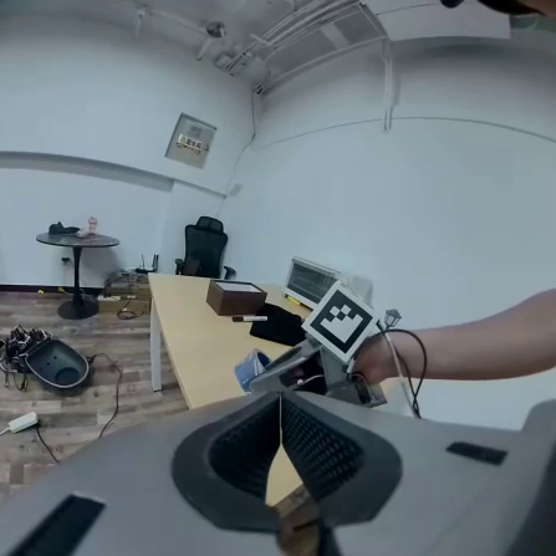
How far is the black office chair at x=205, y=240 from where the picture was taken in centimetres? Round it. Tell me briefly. About 208 centimeters from the camera.
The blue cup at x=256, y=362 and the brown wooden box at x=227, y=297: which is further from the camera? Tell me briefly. The brown wooden box.
